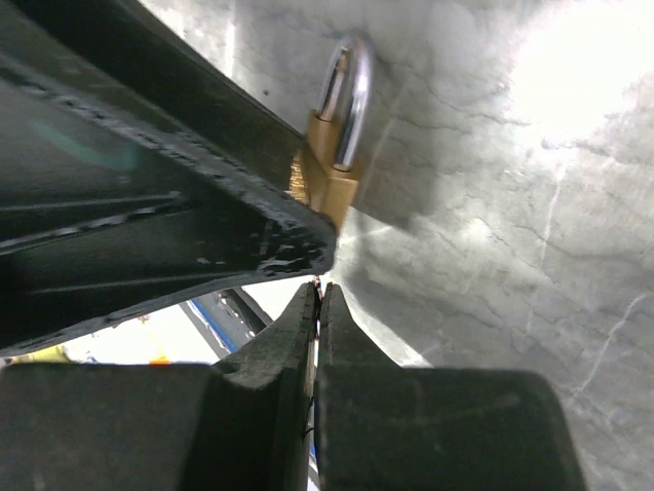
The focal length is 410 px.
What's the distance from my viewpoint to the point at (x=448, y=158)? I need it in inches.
It's 3.7 inches away.
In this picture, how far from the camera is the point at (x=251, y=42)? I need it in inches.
5.3 inches or so.
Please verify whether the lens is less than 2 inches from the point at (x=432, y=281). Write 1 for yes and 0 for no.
0
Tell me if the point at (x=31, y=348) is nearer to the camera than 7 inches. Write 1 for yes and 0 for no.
1
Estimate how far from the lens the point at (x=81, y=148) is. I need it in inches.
It's 2.8 inches away.
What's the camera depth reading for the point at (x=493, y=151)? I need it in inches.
3.3 inches or so.
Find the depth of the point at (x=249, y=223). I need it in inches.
It's roughly 3.5 inches from the lens.
